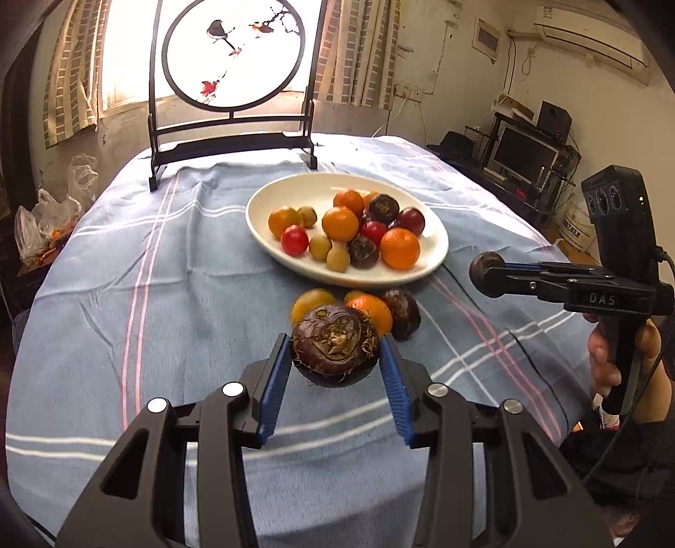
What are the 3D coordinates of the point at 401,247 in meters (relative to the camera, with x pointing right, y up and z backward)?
(0.071, 0.031, -0.269)

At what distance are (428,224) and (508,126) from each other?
1606 millimetres

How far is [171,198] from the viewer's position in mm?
357

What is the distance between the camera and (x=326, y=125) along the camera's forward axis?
115.9 centimetres

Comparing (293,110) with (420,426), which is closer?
(420,426)

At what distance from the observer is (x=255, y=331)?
0.685ft

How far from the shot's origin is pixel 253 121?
46.5cm

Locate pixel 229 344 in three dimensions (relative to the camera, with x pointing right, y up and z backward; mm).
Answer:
(-85, -55, -194)

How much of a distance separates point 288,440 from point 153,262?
24.1 centimetres

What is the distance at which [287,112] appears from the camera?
106.0 centimetres

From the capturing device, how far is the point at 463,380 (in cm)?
19.3

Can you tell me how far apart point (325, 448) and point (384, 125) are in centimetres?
146.4

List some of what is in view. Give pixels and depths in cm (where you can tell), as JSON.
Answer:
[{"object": "round painted panel", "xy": [232, 56]}, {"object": "yellow-orange fruit", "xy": [310, 306]}, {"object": "white oval plate", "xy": [270, 198], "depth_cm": 34.1}, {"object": "dark fruit", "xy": [403, 312], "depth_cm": 20.7}]

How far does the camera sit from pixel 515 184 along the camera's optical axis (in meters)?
1.081

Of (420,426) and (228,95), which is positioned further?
(228,95)

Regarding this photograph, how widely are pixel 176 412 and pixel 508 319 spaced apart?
0.317 meters

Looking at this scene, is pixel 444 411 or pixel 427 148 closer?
pixel 444 411

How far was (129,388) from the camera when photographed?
14.3cm
